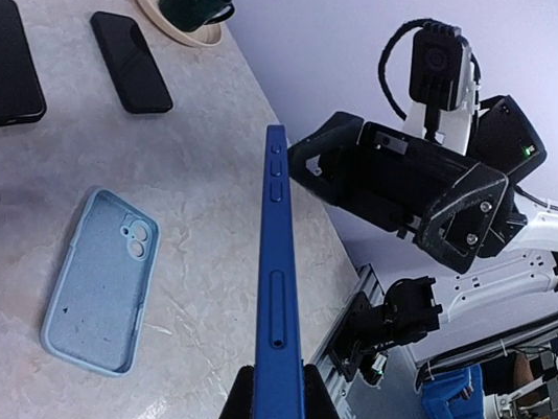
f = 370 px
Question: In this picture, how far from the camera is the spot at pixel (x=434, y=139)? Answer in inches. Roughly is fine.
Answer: 9 in

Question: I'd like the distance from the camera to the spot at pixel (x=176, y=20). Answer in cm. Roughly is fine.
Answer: 50 cm

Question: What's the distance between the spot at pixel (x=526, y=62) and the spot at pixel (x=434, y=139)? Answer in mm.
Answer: 509 mm

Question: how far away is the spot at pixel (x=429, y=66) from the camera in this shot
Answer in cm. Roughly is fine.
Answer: 20 cm

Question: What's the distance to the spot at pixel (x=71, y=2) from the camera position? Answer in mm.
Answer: 349 mm

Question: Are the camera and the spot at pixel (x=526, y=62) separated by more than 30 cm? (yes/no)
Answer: yes

